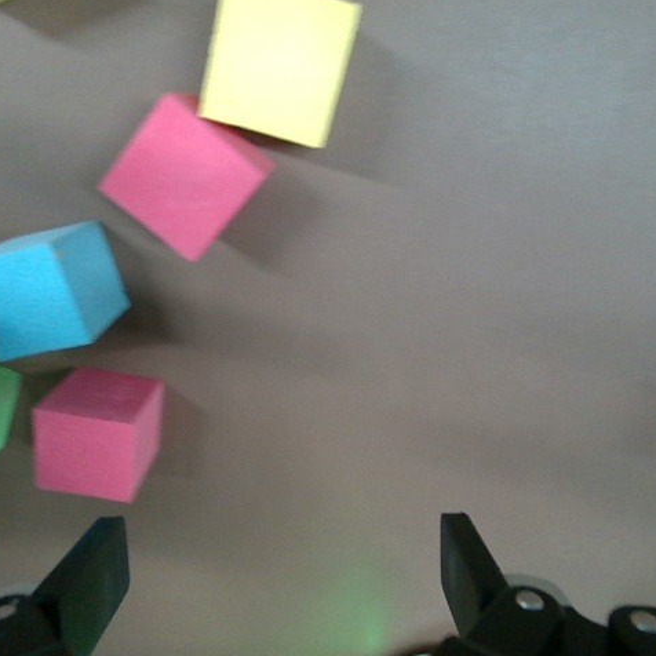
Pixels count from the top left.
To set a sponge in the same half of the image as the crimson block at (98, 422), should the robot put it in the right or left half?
left
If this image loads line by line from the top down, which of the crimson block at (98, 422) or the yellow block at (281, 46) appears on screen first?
the yellow block
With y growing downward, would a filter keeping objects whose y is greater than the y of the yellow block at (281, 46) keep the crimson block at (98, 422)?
yes
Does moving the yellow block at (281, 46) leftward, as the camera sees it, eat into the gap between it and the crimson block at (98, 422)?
yes
